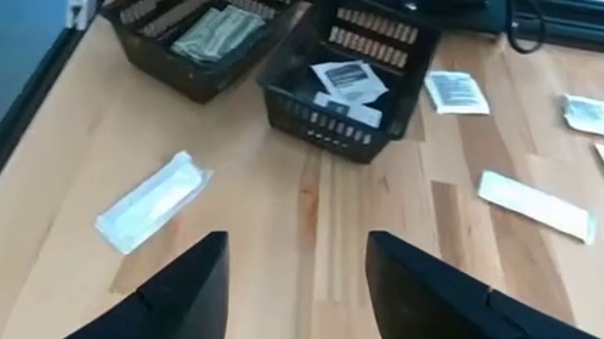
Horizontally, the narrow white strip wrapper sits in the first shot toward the right.
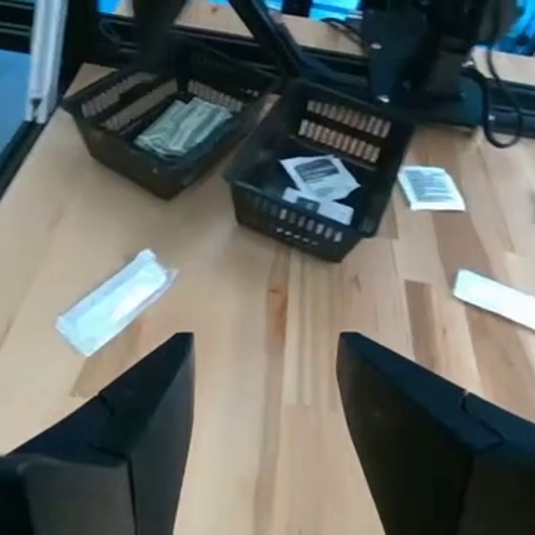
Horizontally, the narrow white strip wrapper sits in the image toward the right.
